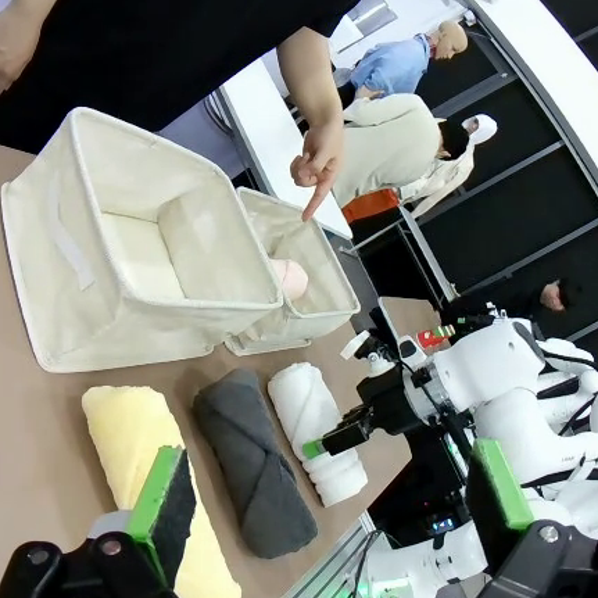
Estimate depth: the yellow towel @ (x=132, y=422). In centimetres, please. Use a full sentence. Looking through the camera, the yellow towel @ (x=132, y=422) is about 40.2 cm away.
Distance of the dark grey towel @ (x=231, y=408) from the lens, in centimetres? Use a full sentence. The z-distance from the camera to the dark grey towel @ (x=231, y=408) is 53.5 cm.
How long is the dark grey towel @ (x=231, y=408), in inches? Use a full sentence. The true length of the dark grey towel @ (x=231, y=408), not its pixel size, is 8.0 in.
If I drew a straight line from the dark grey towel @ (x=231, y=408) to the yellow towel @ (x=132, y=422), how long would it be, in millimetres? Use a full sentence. Measured point to point, the dark grey towel @ (x=231, y=408) and the yellow towel @ (x=132, y=422) are 147 mm apart.
